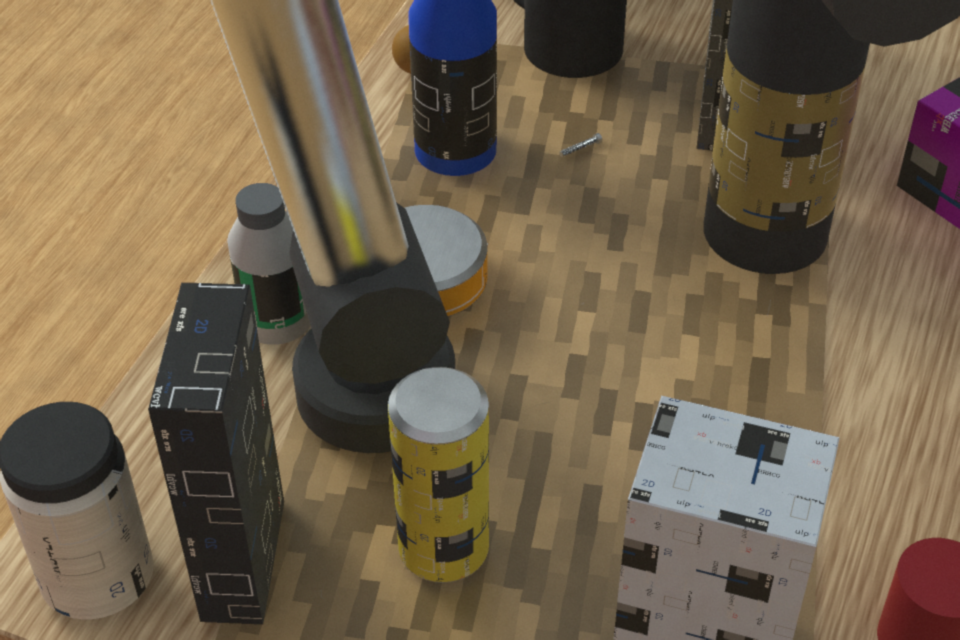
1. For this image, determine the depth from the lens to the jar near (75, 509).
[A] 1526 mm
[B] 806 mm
[B] 806 mm
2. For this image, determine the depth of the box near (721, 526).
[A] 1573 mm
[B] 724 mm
[B] 724 mm
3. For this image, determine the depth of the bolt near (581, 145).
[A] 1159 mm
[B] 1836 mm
[A] 1159 mm
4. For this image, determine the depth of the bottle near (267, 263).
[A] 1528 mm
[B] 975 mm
[B] 975 mm
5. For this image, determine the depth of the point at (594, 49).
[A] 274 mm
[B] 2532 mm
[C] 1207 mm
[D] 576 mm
[C] 1207 mm
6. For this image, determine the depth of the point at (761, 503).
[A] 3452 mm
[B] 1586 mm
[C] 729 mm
[C] 729 mm
